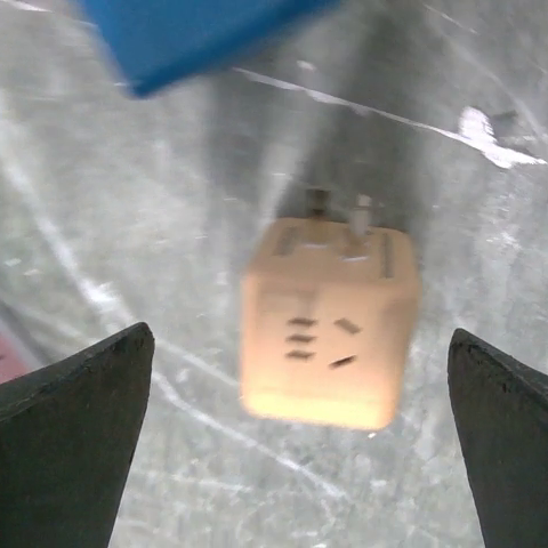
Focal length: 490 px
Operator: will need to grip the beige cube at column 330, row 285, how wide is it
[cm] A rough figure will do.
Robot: The beige cube at column 330, row 285 measures 5 cm across.
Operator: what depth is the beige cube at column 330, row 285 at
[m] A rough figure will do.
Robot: From where the picture was taken, the beige cube at column 330, row 285 is about 0.15 m away.
